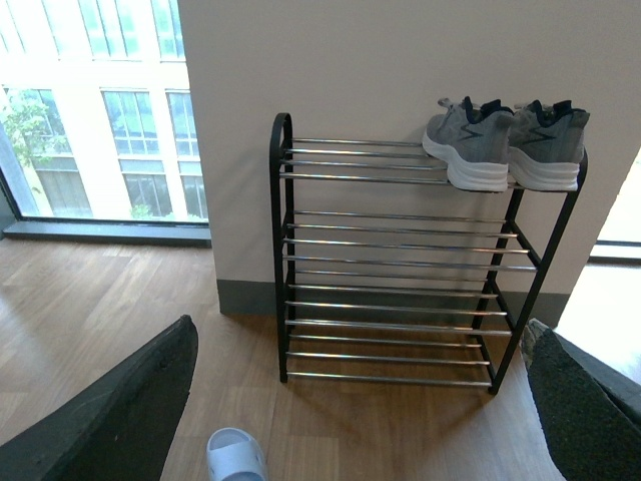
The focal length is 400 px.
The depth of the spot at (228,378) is 87.0cm.
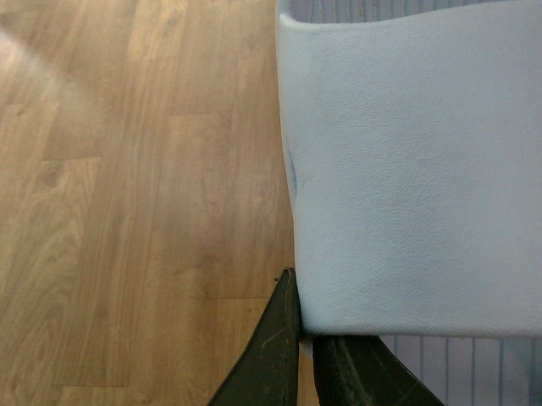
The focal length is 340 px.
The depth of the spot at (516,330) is 6.4cm.
